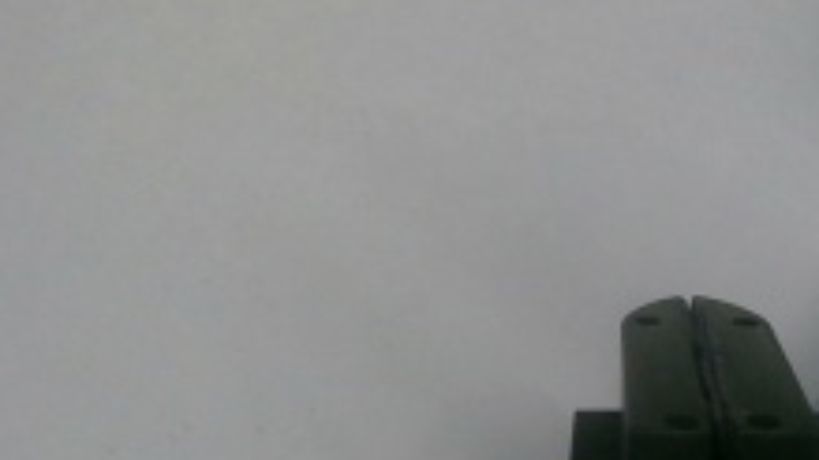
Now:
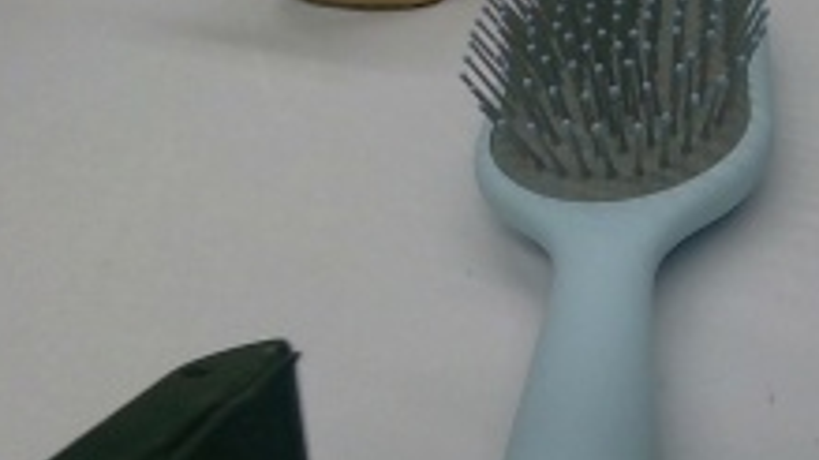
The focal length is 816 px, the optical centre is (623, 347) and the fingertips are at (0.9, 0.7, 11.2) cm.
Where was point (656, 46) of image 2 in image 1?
out of view
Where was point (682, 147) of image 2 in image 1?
out of view
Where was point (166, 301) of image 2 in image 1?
[481, 64]
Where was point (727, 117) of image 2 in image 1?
out of view
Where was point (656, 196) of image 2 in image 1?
out of view
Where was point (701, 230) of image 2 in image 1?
out of view
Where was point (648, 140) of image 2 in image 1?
out of view
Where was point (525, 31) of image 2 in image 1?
out of view
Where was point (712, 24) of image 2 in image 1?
out of view
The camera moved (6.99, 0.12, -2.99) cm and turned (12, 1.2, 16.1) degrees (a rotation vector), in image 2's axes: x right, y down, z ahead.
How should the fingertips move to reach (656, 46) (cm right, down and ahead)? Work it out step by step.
In image 1: out of view, so can't triangulate
Depth by eye ≈ 17.7 cm
Right of the camera = (x - centre x) * depth / focal length = (656 - 623) * 17.7 / 816 = 0.7 cm
Down from the camera = (y - centre y) * depth / focal length = (46 - 347) * 17.7 / 816 = -6.5 cm
From the fingertips = (right, down, depth) - fingertips = (0.7, -6.5, 17.7) - (0.9, 0.7, 11.2) = (-0.2, -7.2, 6.5) cm
Between the fingers? no
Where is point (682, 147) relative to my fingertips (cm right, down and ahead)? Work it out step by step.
In image 1: out of view, so can't triangulate
Depth by eye ≈ 17.3 cm
Right of the camera = (x - centre x) * depth / focal length = (682 - 623) * 17.3 / 816 = 1.3 cm
Down from the camera = (y - centre y) * depth / focal length = (147 - 347) * 17.3 / 816 = -4.2 cm
From the fingertips = (right, down, depth) - fingertips = (1.3, -4.2, 17.3) - (0.9, 0.7, 11.2) = (0.4, -4.9, 6.1) cm
Between the fingers? no
